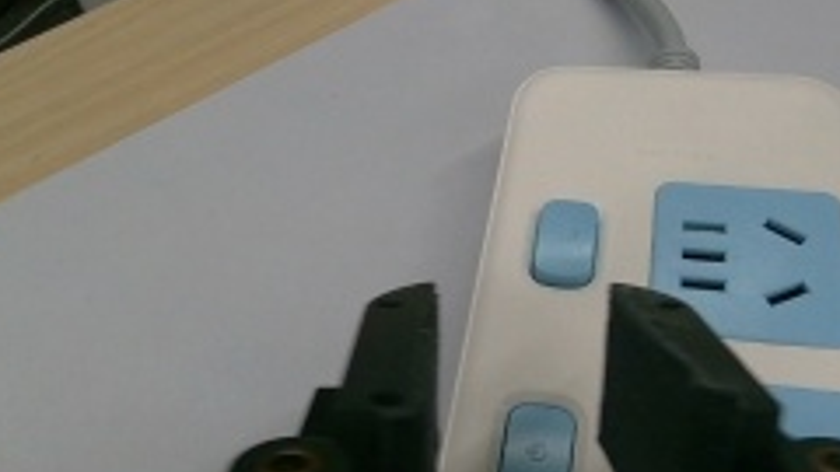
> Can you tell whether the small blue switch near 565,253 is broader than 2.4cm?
no
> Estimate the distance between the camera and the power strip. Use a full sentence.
The distance from the camera to the power strip is 14.8cm.
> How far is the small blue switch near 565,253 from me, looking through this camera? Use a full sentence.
In this image, the depth of the small blue switch near 565,253 is roughly 14.1cm.
